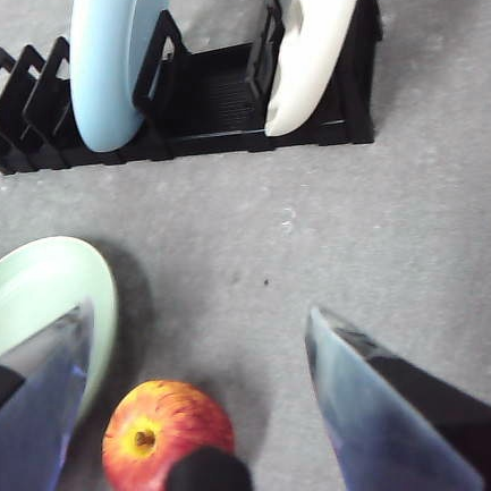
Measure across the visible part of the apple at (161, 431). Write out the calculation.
True size ~ 7.0 cm
Edge pixels: (103, 463), (214, 403)
Apparent size = sqrt((214 - 103)**2 + (463 - 403)**2) = 126 px
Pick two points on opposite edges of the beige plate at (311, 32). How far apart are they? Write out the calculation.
True size ~ 3.5 cm
Edge pixels: (285, 32), (341, 47)
Apparent size = sqrt((341 - 285)**2 + (47 - 32)**2) = 58 px
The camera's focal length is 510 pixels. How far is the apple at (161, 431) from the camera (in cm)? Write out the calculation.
Distance = focal length * true size / apparent size = 510 * 7.0 / 126 = 28.3 cm
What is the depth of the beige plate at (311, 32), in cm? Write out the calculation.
Distance = focal length * true size / apparent size = 510 * 3.5 / 58 = 30.8 cm
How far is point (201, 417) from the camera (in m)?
0.281
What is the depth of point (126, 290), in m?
0.418
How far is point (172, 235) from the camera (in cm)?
42.5
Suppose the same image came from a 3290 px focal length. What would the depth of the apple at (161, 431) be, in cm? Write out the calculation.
Distance = focal length * true size / apparent size = 3290 * 7.0 / 126 = 182.8 cm
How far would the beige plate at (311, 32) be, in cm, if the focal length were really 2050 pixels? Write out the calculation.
Distance = focal length * true size / apparent size = 2050 * 3.5 / 58 = 123.7 cm
